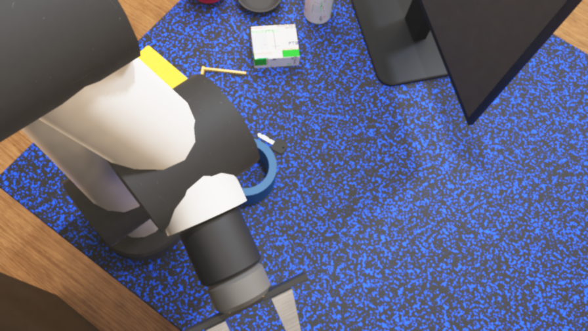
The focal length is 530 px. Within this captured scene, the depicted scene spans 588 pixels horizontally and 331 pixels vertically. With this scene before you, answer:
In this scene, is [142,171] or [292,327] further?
[292,327]

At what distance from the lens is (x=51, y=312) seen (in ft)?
3.49

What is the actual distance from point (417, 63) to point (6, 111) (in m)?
0.80

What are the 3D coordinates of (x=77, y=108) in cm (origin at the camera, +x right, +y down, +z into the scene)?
(-15.0, -3.9, 36.5)

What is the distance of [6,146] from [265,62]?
38.01 inches

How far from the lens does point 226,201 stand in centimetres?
48.3

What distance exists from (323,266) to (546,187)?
1.391 ft

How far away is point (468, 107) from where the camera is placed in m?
0.83

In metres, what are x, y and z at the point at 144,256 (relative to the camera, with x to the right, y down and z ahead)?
(-0.228, 0.138, 0.802)

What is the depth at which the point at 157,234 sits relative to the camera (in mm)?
812

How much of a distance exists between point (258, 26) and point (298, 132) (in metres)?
0.21

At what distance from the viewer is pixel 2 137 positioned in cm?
33.9

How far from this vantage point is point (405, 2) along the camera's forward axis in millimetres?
1042

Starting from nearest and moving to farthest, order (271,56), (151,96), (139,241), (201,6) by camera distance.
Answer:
(151,96) < (139,241) < (271,56) < (201,6)

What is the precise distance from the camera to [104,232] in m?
0.67

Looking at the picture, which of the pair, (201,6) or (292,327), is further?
(201,6)

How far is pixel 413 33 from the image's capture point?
100.4cm
